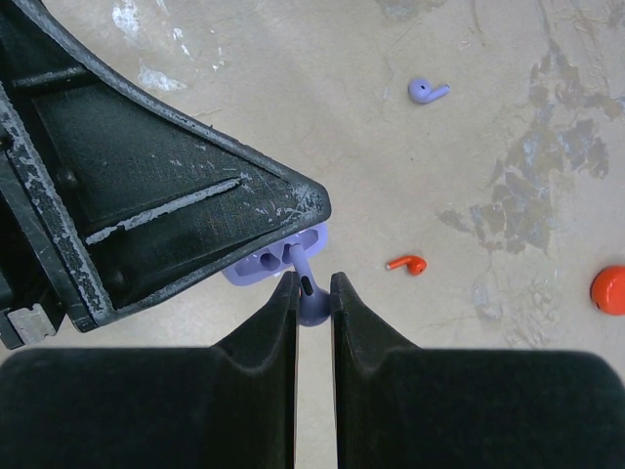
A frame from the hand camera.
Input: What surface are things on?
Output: They are on a worn, beige surface with scuffed patches.
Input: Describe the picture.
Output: A black gripper holds a lavender earbud by a lavender case, with another lavender earbud, a red earbud and a rounded red object on a worn beige surface.
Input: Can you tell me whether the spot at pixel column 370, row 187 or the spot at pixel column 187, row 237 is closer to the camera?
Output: spot at pixel column 187, row 237
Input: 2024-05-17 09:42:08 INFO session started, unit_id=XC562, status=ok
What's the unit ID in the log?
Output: The unit ID is XC562.
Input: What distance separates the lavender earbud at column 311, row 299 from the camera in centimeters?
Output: 14.5
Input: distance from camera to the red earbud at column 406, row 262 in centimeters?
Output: 31.2
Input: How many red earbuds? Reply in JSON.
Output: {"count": 1}
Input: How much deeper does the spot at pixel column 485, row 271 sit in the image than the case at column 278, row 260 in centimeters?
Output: 17.3
